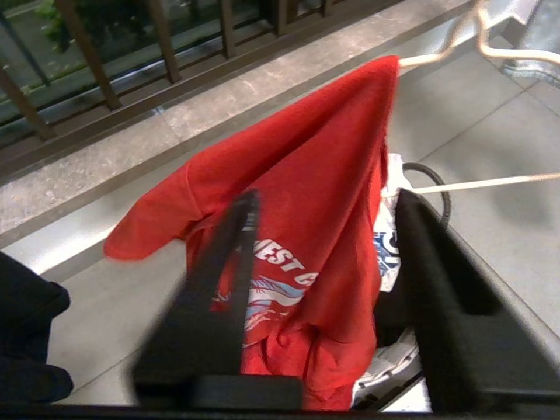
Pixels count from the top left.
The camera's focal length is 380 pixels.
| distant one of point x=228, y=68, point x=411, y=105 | Point x=411, y=105. |
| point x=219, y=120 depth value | 81 centimetres. |
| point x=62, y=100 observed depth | 72 centimetres. |
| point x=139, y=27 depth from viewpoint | 71 centimetres. |
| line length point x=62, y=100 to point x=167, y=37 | 23 centimetres. |
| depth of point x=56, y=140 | 71 centimetres. |
